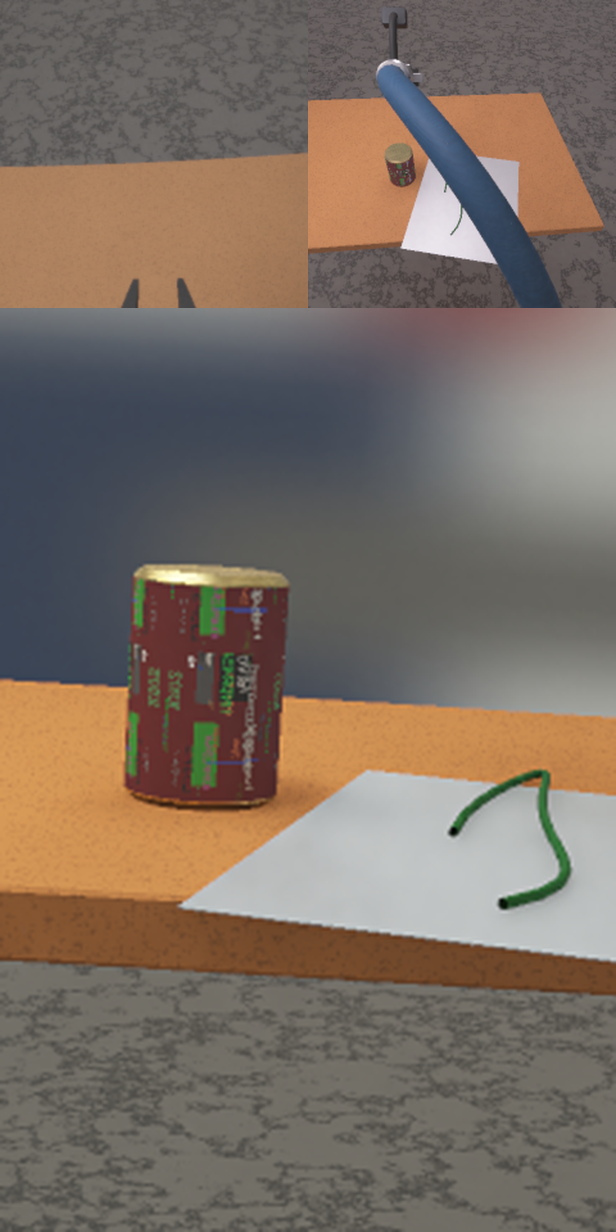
Estimate the camera's range to point (161, 224).
Answer:
519 millimeters
When you look at this photo, can you tell me which of the two, point (211, 268) or point (250, 170), is positioned farther away from the camera that took it?
Answer:
point (250, 170)
How far does point (117, 110) lie from the point of view of this shot?
Answer:
2024 millimeters
